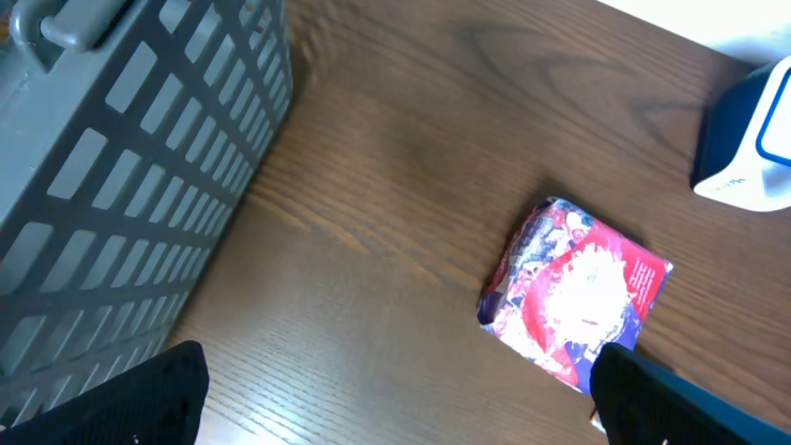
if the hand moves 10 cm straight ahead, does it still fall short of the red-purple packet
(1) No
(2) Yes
2

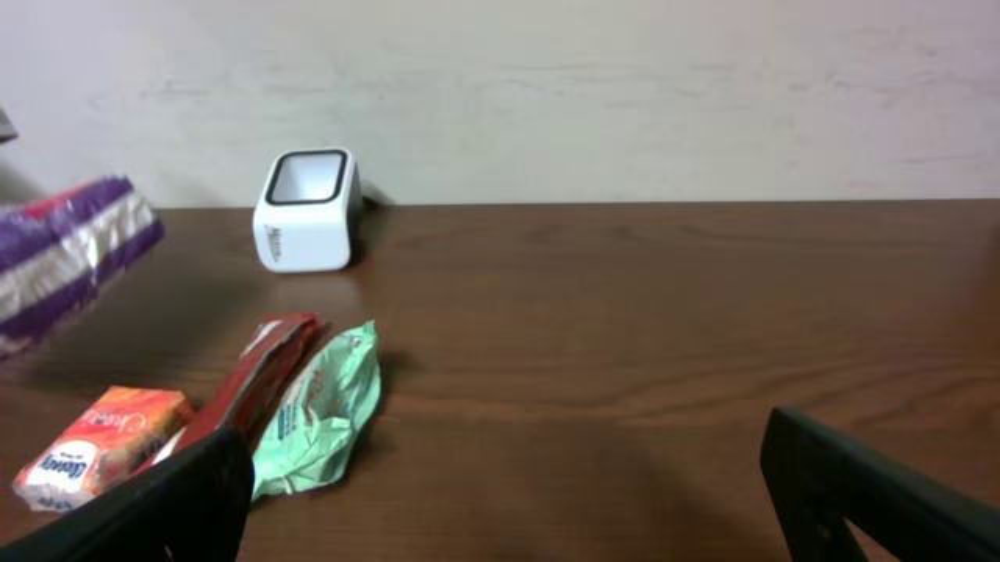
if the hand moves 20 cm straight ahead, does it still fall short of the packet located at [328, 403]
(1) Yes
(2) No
2

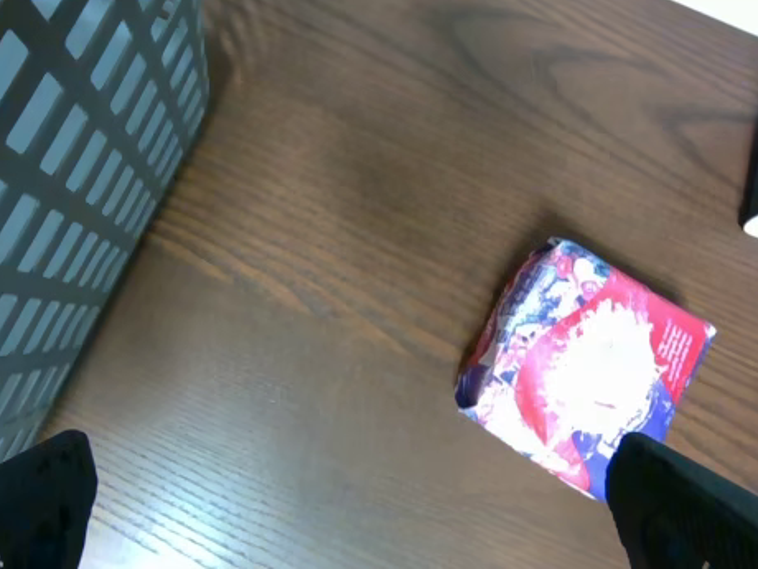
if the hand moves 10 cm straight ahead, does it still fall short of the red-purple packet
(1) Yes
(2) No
1

